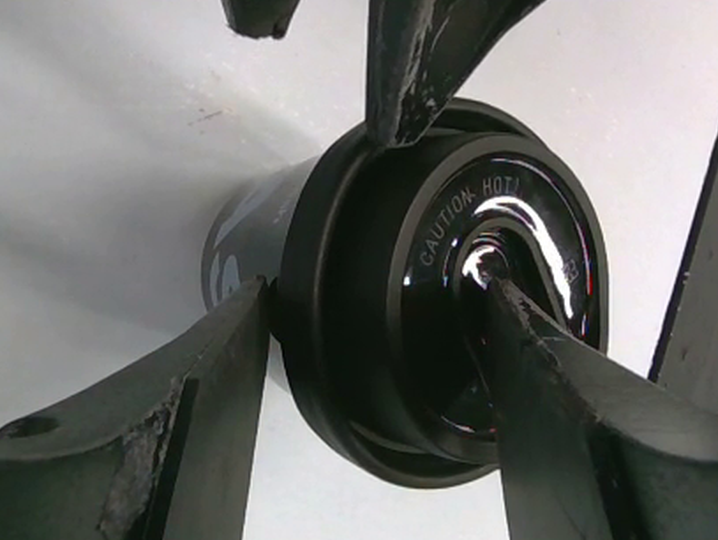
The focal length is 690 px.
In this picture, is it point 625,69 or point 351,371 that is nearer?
point 351,371

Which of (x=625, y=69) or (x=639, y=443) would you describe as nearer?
(x=639, y=443)

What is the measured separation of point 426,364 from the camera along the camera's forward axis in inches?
5.46

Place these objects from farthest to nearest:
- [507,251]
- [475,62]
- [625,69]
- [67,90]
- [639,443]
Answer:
[625,69] > [67,90] > [507,251] > [475,62] > [639,443]

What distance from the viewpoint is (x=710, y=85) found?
1.218 ft

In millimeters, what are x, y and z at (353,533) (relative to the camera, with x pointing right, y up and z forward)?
(-2, -96, 260)

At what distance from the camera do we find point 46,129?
20.0cm

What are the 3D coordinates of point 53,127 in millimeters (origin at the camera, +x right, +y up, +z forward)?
(-89, 42, 201)

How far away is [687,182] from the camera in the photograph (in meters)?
0.36

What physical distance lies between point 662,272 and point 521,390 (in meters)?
0.28

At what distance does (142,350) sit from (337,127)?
102 millimetres

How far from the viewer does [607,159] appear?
1.076ft

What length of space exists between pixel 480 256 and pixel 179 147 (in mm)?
117

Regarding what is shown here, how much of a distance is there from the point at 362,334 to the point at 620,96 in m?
0.26

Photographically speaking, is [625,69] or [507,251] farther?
[625,69]

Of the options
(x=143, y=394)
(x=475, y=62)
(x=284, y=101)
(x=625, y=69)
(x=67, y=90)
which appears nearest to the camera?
(x=143, y=394)

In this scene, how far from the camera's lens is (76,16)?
7.97 inches

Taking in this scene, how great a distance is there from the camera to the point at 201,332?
4.50 inches

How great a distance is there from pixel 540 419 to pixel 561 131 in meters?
0.24

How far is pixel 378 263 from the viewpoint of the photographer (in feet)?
0.43

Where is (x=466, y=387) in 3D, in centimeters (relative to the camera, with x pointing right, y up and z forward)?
(2.3, -2.4, 14.6)

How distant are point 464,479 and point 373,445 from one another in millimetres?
29

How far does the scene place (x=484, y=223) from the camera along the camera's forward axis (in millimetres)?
145
